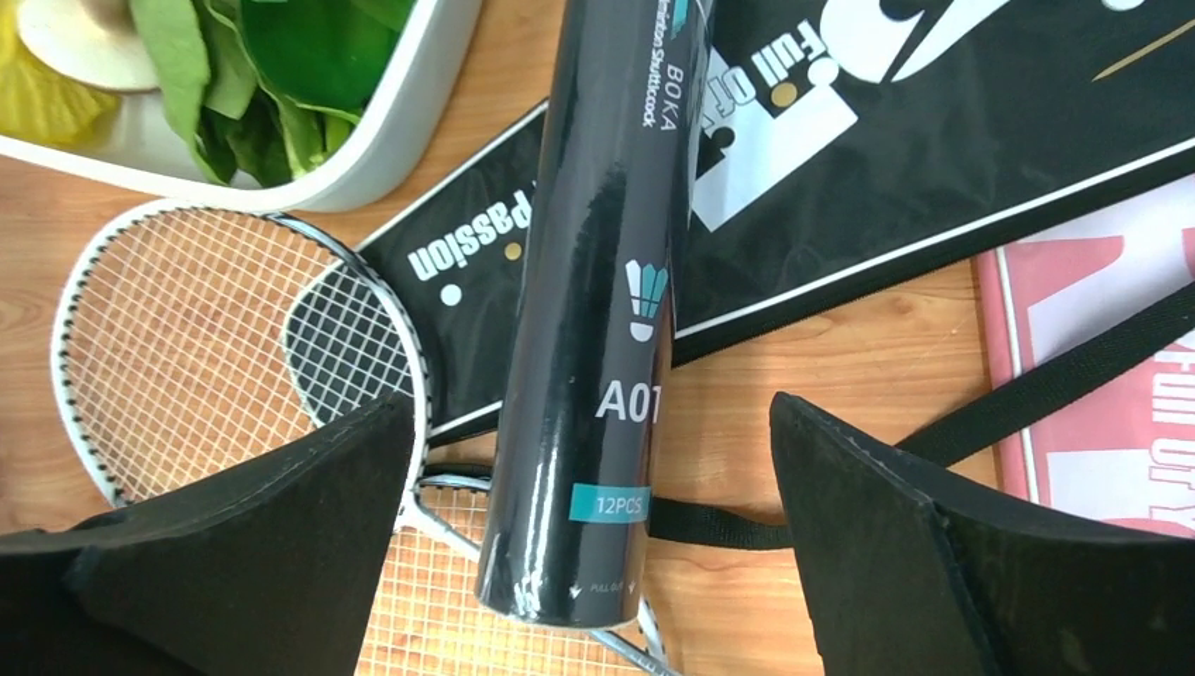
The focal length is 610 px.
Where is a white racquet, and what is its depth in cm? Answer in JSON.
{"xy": [209, 359], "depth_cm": 34.4}
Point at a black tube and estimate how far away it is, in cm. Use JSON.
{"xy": [565, 527], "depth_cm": 21.6}
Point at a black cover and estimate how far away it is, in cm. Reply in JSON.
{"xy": [994, 144], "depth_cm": 25.6}
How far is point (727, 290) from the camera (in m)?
0.279
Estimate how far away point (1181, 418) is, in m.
0.242
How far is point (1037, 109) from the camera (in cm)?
25.3
